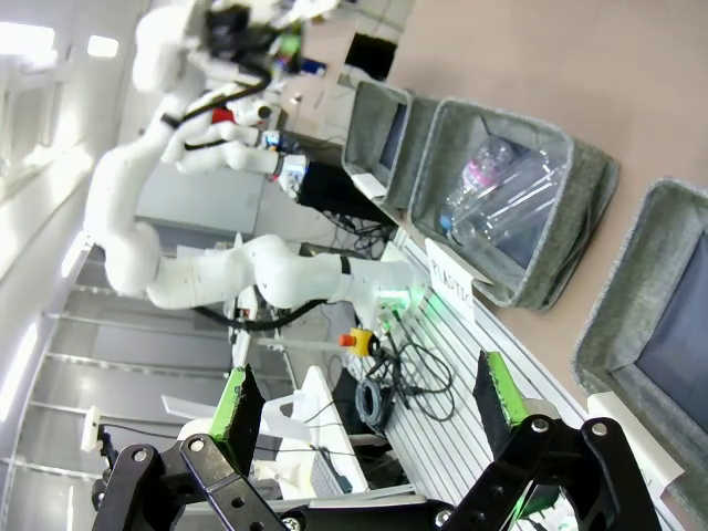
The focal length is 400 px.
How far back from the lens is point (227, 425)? About 107 mm
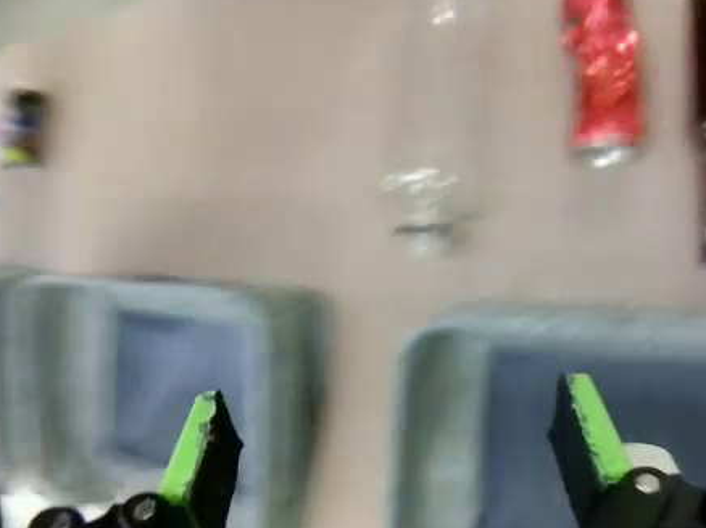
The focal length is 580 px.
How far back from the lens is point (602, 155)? About 393 mm
